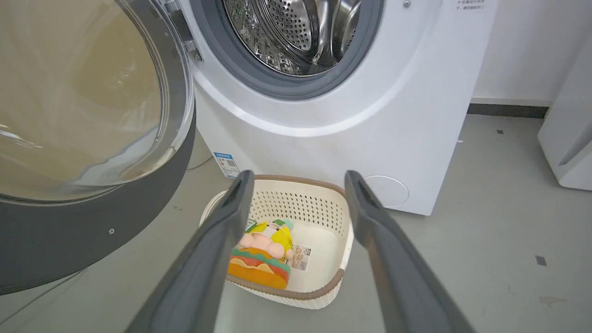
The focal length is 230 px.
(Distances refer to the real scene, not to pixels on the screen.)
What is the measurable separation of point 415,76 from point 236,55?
0.35 metres

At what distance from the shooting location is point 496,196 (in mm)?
554

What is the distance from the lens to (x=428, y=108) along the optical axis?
356 mm

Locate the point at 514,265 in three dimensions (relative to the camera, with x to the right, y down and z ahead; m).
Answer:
(0.445, 0.205, 0.435)

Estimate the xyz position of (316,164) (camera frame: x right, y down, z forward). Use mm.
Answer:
(52, 2, 543)

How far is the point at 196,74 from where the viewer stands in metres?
0.50

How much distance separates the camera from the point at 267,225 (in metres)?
0.53

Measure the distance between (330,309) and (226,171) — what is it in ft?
1.59

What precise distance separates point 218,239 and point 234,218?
1.1 centimetres

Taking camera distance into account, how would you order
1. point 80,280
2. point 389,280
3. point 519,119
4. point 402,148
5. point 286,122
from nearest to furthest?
point 389,280, point 402,148, point 286,122, point 80,280, point 519,119

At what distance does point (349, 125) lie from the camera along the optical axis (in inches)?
17.16

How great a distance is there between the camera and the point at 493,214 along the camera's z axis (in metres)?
0.52

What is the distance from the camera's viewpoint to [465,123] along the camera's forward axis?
0.77 meters

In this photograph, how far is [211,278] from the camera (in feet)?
0.21

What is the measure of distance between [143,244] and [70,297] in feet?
0.69

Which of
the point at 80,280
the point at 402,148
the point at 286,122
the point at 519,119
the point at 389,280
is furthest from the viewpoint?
the point at 519,119

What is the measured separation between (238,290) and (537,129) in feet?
3.25

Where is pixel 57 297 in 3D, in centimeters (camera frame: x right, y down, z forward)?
(-64.5, 36.5, 57.7)

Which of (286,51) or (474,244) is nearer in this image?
(474,244)

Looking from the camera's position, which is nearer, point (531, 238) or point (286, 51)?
point (531, 238)

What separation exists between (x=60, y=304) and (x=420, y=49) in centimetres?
99.0

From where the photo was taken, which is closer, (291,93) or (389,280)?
(389,280)

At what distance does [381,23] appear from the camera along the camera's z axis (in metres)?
0.32
